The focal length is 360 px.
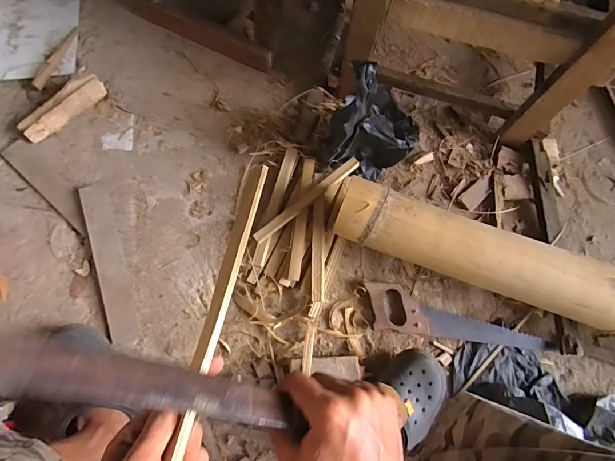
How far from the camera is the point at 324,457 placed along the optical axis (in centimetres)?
25.9

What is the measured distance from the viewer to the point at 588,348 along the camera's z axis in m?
0.758

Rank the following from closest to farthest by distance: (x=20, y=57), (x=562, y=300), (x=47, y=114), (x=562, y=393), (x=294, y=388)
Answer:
1. (x=294, y=388)
2. (x=562, y=300)
3. (x=562, y=393)
4. (x=47, y=114)
5. (x=20, y=57)

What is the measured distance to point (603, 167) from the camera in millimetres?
850

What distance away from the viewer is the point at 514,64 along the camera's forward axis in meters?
0.962

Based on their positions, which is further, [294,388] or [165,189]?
[165,189]

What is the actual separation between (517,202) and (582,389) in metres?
0.400

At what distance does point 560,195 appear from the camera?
2.690 feet

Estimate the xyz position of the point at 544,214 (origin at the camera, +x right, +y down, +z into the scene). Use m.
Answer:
(0.506, -0.034, 0.776)

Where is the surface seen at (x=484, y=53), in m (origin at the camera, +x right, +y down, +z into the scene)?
(0.468, -0.468, 0.962)

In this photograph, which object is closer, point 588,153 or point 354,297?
point 354,297

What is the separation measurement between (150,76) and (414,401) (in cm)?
93.0

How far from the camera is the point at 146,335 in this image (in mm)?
681

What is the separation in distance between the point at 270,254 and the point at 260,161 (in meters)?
0.220

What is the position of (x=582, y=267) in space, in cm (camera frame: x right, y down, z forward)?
(48.5, 6.6, 64.3)

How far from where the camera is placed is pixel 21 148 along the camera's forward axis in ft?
2.633

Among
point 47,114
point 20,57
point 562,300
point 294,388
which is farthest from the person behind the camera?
point 20,57

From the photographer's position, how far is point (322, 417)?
0.267 m

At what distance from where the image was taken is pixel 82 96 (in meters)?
0.825

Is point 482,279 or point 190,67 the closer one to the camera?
point 482,279

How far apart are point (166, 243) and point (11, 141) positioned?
1.427 ft

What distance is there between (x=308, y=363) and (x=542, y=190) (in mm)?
619

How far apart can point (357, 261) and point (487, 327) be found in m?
0.296
